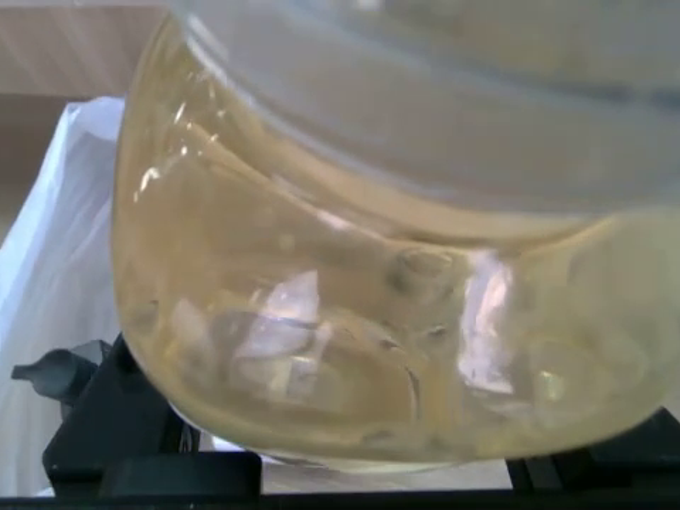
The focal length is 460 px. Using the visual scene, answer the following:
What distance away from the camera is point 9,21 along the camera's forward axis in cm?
50.7

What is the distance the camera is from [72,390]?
0.286 meters

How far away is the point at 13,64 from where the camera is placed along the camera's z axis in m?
0.563

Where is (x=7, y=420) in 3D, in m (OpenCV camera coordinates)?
(-0.254, 0.127, 0.328)

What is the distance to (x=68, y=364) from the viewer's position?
28.8 cm

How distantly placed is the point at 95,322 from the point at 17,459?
0.424 ft

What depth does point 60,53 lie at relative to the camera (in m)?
0.536

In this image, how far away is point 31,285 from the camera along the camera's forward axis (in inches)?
13.28

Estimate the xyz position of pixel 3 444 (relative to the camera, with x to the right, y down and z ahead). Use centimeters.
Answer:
(-25.8, 14.6, 32.9)

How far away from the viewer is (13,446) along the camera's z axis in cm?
34.0

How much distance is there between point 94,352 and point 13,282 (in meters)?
0.084

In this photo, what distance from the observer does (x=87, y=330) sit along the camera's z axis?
0.418 metres

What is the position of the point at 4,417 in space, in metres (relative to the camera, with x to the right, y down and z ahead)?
(-0.254, 0.124, 0.325)

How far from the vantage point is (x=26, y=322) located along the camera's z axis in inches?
13.27
